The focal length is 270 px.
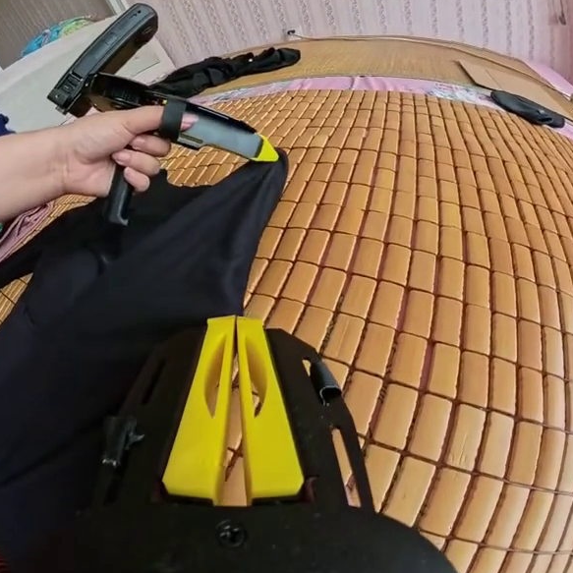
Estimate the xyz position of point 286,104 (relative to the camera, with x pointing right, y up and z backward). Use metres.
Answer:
(0.013, 0.327, -0.446)

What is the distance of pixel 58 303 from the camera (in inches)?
9.06

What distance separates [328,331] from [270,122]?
1.220 ft

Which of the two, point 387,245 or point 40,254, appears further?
point 40,254

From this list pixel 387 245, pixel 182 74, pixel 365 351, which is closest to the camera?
pixel 365 351

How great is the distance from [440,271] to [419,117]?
294 millimetres

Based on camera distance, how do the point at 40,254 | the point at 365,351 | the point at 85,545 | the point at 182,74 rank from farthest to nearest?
the point at 182,74
the point at 40,254
the point at 365,351
the point at 85,545

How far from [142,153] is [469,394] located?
286 millimetres

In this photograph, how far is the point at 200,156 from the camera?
1.251ft

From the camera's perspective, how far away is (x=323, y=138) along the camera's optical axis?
13.36 inches

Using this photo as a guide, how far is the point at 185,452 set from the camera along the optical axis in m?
0.06

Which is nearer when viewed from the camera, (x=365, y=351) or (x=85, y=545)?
(x=85, y=545)

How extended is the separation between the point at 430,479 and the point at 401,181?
0.25 meters

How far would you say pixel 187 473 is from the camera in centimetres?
5.2

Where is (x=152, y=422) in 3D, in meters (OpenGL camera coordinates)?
(-0.035, -0.037, -0.062)

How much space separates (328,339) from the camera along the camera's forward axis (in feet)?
0.58

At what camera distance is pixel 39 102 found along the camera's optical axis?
27.95 inches

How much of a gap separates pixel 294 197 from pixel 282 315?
5.36 inches

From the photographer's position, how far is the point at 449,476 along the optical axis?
0.12 metres

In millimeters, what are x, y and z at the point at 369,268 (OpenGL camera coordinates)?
(62, 14, -206)

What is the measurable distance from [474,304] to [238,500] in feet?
0.65

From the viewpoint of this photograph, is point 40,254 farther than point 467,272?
Yes

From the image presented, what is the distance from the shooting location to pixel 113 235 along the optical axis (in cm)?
30.0
